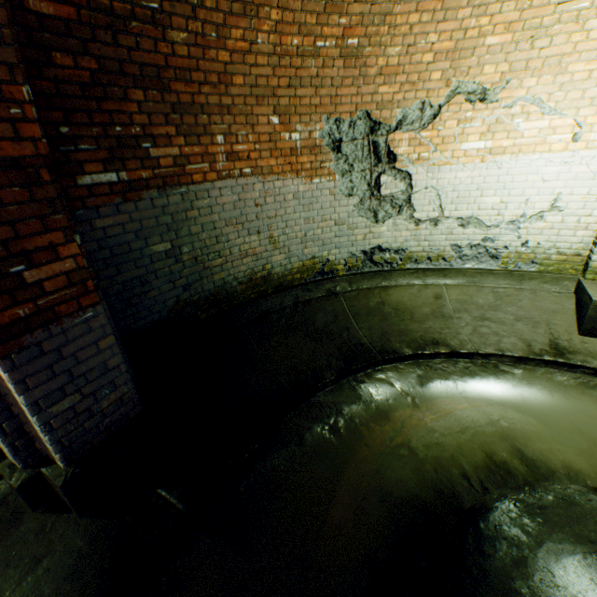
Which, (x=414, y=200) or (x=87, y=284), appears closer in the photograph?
(x=87, y=284)

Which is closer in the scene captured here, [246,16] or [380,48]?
[246,16]

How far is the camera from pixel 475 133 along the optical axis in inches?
158

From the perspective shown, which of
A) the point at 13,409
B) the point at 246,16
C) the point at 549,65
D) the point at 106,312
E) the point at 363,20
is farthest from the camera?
the point at 549,65

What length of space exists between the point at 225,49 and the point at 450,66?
271 centimetres

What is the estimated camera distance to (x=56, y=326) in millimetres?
2033

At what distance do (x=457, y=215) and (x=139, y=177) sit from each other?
429 centimetres

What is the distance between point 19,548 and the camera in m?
2.09

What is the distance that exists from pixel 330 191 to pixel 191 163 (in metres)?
1.97

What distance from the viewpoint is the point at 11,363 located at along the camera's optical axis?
1855 mm

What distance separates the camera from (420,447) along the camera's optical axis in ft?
9.29

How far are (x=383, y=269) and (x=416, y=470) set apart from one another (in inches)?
125

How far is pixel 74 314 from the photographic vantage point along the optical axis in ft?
6.95

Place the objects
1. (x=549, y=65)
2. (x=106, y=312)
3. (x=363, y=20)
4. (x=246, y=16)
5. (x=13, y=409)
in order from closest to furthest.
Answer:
(x=13, y=409) < (x=106, y=312) < (x=246, y=16) < (x=363, y=20) < (x=549, y=65)

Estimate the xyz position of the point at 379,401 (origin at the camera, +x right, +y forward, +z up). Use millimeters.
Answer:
(913, 3377, -1166)

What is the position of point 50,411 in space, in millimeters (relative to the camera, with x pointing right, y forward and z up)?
(-1729, 2084, -791)

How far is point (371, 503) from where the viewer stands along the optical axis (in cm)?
242

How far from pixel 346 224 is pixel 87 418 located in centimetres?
391

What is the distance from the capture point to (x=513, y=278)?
461 cm

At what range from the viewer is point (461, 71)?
3.68 metres

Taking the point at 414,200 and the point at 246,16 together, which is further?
the point at 414,200

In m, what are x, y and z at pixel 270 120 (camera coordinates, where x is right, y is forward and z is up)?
(-0.33, 3.62, 2.15)

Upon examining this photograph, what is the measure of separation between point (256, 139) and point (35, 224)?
256cm
